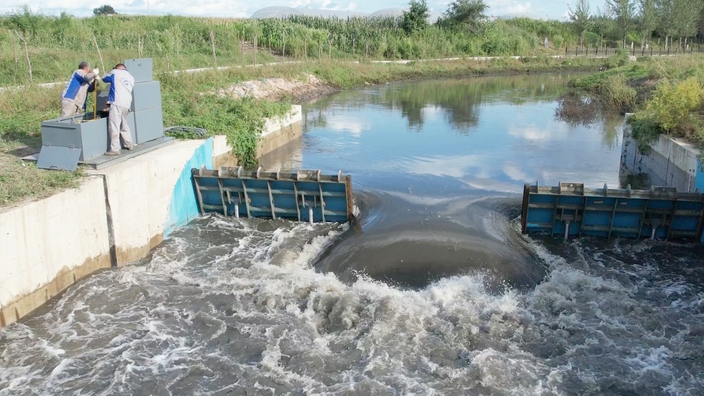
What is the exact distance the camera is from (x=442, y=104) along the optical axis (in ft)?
101

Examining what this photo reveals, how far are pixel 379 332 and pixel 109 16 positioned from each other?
45.4m

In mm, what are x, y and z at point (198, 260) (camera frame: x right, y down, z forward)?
(-2849, 1164, 11509)

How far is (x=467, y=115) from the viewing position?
27318 millimetres

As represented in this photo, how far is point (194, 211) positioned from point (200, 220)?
0.95ft

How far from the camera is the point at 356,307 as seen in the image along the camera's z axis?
9497 millimetres

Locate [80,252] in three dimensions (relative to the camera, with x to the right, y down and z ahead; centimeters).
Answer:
(-444, 89, 1019)

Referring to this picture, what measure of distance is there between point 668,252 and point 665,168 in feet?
12.2

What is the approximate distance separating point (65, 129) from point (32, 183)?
56.3 inches

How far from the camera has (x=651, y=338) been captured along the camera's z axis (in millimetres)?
8660

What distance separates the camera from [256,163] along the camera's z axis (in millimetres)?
17091

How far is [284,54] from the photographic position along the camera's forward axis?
39.9 meters

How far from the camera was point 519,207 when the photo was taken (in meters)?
13.8

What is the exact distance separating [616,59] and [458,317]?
137 ft

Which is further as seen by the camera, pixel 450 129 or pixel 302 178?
pixel 450 129

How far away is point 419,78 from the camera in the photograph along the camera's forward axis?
4237cm

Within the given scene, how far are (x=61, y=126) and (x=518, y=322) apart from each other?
27.7ft

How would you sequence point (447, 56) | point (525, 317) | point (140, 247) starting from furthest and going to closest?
point (447, 56)
point (140, 247)
point (525, 317)

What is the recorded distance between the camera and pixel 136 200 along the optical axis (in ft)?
37.7

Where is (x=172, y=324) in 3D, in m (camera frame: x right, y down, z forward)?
(-2.66, 1.87, 9.19)

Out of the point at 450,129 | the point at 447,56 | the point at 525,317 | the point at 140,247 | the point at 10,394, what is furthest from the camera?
the point at 447,56

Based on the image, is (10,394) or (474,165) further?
(474,165)
